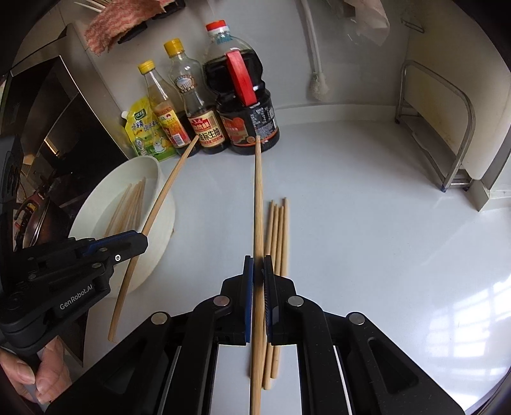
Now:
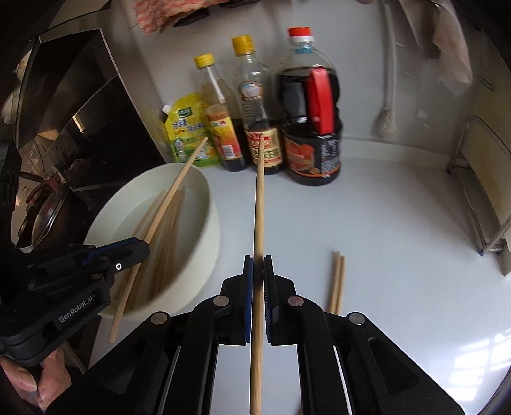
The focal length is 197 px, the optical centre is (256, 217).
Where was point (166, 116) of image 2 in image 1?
[125, 120]
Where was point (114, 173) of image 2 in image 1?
[89, 182]
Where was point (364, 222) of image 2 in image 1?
[303, 175]
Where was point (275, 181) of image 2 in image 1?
[224, 158]
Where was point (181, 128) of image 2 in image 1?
[139, 129]
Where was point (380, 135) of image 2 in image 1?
[316, 99]
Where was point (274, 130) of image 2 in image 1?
[210, 112]
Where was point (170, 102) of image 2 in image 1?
[127, 108]
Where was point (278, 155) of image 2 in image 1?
[219, 134]
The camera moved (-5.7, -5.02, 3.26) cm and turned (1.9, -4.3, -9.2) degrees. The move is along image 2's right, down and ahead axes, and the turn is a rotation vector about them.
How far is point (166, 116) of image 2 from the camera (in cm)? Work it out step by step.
In image 1: (125, 120)
Lens distortion: too large to triangulate
Estimated depth ≈ 39.2 cm
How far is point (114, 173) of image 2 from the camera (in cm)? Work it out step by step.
In image 1: (89, 182)
Lens distortion: too large to triangulate
Estimated depth ≈ 49.9 cm
